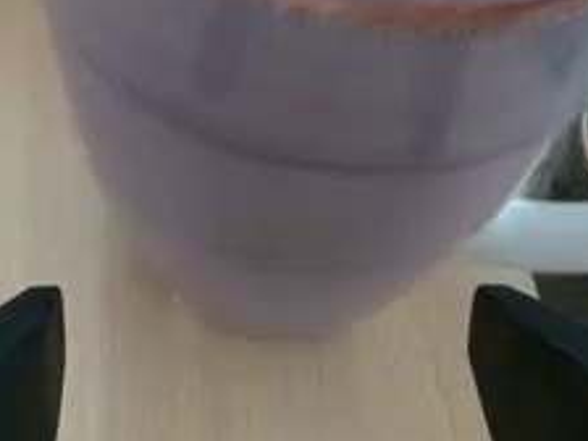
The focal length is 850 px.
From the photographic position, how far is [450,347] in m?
0.184

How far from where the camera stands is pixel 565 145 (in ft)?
0.931

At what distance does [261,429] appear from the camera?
168mm

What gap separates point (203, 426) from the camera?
0.166 meters

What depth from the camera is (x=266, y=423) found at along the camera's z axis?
0.169 metres

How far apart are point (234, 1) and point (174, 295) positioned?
0.103m

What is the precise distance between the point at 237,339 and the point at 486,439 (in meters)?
0.052

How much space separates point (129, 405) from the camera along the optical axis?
16.6 cm

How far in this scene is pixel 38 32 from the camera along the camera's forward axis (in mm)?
213

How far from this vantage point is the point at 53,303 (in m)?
0.099

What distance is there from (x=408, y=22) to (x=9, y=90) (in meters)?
0.141

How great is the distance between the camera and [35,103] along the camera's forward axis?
0.658 feet

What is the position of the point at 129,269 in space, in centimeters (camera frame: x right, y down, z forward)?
(-3.5, 1.0, 18.2)

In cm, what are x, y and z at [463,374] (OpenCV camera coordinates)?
(3.4, 3.1, 18.1)

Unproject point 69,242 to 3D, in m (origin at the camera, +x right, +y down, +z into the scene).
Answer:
(-0.049, 0.005, 0.183)
